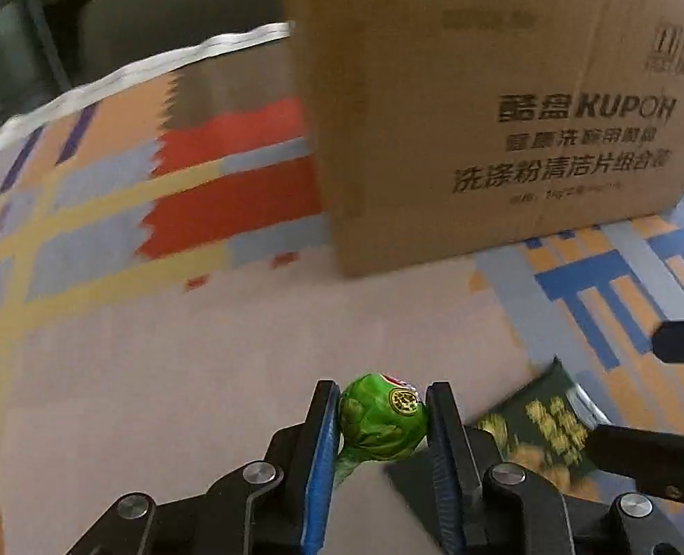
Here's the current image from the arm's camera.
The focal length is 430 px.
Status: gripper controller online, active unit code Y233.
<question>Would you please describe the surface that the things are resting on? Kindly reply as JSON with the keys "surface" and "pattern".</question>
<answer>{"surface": "cloth", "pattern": "multicoloured geometric shapes"}</answer>
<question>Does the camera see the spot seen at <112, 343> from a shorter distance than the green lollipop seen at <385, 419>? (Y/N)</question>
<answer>N</answer>
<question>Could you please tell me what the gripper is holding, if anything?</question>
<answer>A green wrapped lollipop</answer>
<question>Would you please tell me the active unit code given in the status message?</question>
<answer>Y233</answer>
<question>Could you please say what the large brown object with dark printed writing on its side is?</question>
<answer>A cardboard box</answer>
